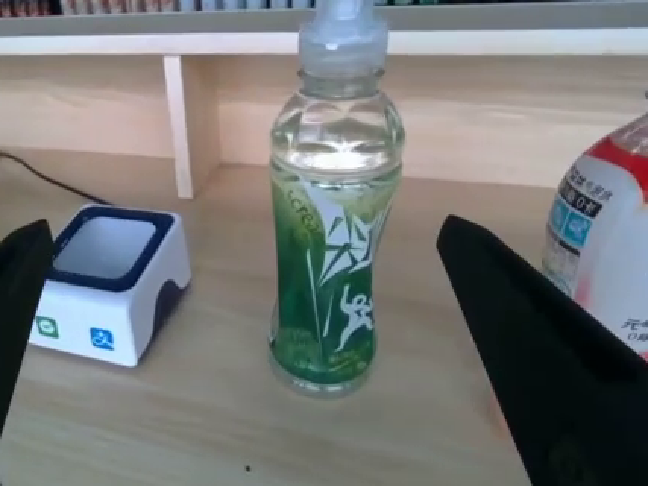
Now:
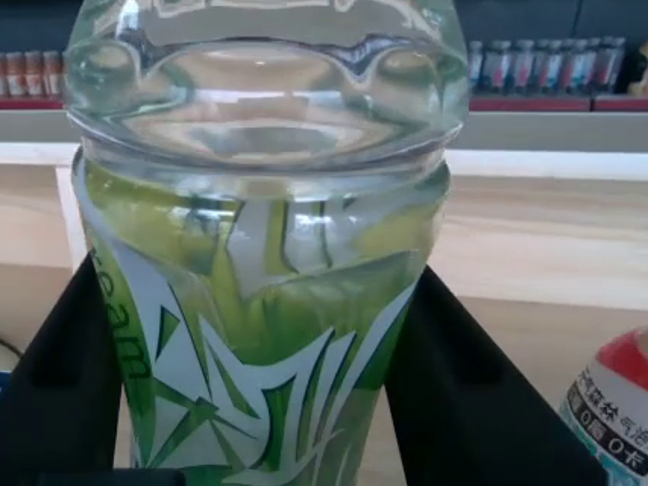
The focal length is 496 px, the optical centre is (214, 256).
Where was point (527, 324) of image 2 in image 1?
hidden
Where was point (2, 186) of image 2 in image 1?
[110, 81]
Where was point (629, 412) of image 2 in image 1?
[592, 178]
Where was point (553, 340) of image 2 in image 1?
hidden
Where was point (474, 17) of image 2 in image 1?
out of view
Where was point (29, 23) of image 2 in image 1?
out of view
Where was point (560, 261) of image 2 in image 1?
hidden
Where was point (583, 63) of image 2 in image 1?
out of view
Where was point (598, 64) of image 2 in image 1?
out of view
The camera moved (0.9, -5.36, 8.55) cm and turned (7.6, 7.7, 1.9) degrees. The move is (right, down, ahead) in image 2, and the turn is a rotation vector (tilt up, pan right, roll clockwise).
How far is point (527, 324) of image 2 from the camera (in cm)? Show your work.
Same point in image 1: hidden, so can't triangulate
Depth by eye ≈ 44.5 cm
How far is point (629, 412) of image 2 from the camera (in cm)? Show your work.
Same point in image 1: (592, 178)
Lens distortion: small
With the camera's turn undone = (592, 178) rotated by (-7.6, -7.7, -1.9) degrees = (491, 238)
Disparity in y = 238 - 412 = -174 px
Pixels from centre = 238 - 256 = -18 px
Depth = (focal length · move down - pixels from centre · move ahead) / disparity = (496 · (-5.36) - (-18) · 8.55) / (-174) = (-2658.56 - (-153.9)) / (-174) = -2504.66 / (-174) = 14.4 cm
